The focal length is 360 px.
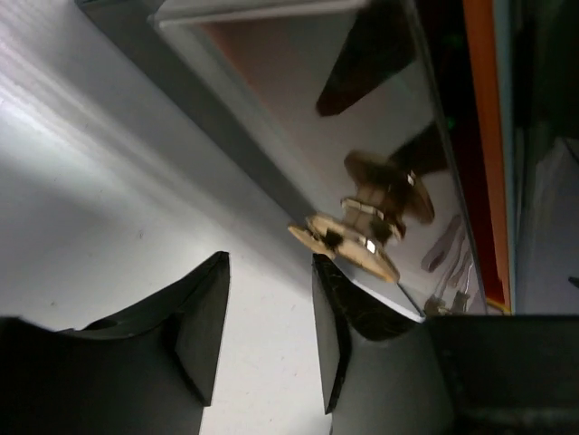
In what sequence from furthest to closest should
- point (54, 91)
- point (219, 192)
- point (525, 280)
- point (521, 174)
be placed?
point (219, 192)
point (54, 91)
point (525, 280)
point (521, 174)

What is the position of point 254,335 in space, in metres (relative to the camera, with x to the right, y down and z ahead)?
(-0.023, 0.094, 0.292)

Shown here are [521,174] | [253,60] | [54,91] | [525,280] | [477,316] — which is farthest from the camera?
[54,91]

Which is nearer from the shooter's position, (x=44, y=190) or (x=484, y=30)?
(x=484, y=30)

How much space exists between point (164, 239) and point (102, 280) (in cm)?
3.8

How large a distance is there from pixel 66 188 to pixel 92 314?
71 millimetres

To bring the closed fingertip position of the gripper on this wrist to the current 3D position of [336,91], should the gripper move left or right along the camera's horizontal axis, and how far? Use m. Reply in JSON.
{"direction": "right", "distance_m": 0.019}

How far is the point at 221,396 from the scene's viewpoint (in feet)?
0.944

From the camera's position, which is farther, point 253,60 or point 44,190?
point 44,190

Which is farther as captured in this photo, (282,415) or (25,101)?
(282,415)

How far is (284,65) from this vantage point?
0.092 m

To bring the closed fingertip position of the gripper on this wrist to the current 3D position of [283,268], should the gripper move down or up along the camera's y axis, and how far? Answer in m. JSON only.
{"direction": "down", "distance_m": 0.022}

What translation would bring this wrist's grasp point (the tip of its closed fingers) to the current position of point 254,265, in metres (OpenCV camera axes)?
(-0.015, 0.017, 0.115)

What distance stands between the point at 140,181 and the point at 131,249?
3.8cm

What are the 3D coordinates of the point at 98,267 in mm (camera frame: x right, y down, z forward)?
(-95, 24, 183)

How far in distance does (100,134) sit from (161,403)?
0.133 metres

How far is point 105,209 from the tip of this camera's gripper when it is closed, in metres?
0.090

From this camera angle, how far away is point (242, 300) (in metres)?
0.268

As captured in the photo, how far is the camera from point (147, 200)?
18.9 cm

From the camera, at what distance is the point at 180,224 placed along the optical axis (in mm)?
208

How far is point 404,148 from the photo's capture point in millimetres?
95

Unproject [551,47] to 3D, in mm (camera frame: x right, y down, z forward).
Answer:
(39, -25, 50)

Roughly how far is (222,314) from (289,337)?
0.719 ft

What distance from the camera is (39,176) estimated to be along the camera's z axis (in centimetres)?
15.1

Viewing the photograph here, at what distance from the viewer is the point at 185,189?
0.203m

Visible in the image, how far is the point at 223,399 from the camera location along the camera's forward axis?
29.1cm
